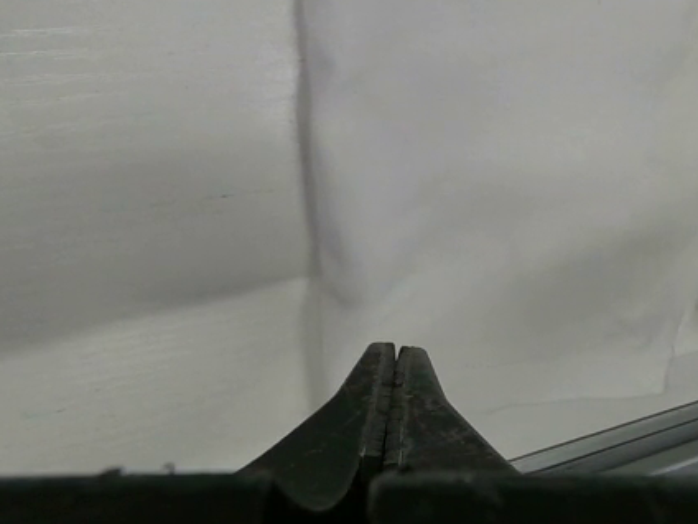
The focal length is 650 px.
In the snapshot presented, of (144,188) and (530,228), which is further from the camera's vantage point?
(530,228)

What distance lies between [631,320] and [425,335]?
7.8 centimetres

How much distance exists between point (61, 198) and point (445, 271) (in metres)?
0.099

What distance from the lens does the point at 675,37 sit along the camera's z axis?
163 millimetres

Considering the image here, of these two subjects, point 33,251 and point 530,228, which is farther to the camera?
point 530,228

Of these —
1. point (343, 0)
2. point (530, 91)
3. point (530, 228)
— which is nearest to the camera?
point (343, 0)

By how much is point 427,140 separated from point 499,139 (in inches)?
0.79

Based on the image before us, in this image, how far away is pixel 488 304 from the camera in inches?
7.67

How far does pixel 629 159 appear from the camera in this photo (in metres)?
0.179

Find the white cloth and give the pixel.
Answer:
[550,131]

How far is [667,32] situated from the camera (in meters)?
0.162

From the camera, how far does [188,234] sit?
161mm

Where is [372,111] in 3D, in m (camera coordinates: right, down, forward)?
(0.006, -0.036, 0.155)

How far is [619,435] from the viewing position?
0.253 metres

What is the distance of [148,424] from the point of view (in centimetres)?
18.6

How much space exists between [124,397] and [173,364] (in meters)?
0.016

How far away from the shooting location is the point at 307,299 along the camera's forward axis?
0.178m

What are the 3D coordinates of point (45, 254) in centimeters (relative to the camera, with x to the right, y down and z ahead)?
(-6.9, -0.2, 15.4)
